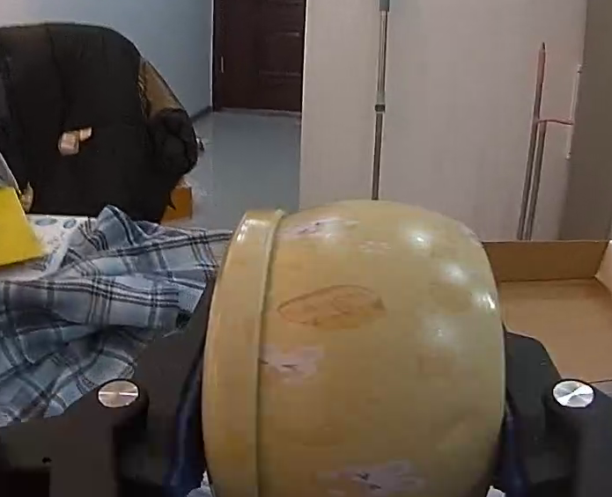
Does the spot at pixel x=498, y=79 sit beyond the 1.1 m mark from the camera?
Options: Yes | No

Yes

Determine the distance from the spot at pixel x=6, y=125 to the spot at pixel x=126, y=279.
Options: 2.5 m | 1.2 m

1.2 m

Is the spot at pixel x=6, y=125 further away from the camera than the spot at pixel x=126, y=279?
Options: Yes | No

Yes

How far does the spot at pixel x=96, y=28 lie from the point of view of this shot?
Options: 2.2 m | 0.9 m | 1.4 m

1.4 m

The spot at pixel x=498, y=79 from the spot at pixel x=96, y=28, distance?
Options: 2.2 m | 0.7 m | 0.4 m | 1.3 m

1.3 m

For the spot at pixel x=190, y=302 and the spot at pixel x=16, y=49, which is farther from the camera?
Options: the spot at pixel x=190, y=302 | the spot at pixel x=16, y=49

the spot at pixel x=16, y=49

